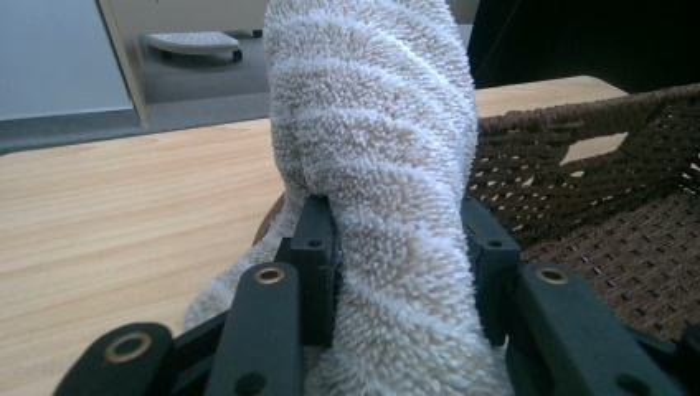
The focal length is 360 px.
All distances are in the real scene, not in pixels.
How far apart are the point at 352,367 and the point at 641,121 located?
281mm

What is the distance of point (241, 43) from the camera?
1923 millimetres

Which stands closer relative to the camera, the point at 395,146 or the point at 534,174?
the point at 395,146

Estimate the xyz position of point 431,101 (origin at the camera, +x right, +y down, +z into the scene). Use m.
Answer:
(0.020, -0.024, 0.090)

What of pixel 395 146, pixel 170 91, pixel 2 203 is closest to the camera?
pixel 395 146

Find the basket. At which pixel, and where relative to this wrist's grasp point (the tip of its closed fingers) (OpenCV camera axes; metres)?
(595,165), offset (0.170, -0.031, 0.147)

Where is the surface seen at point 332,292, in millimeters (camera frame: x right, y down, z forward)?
(-4, 21, 80)

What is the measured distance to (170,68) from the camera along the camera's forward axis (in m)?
1.645

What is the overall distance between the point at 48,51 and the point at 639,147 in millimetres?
1494

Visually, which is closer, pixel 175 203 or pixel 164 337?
pixel 164 337

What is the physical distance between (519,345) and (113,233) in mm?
273

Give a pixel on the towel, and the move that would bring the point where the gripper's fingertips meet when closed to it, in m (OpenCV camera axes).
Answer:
[372, 106], offset (-0.004, -0.030, -0.027)

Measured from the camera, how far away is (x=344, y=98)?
8.7cm

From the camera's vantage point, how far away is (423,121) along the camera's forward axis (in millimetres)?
88

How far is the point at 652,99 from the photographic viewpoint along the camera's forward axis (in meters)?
0.236

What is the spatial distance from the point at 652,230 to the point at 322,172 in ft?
1.139

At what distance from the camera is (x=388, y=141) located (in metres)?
0.085

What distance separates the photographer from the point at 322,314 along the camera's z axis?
0.077m

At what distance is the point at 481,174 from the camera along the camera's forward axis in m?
0.212
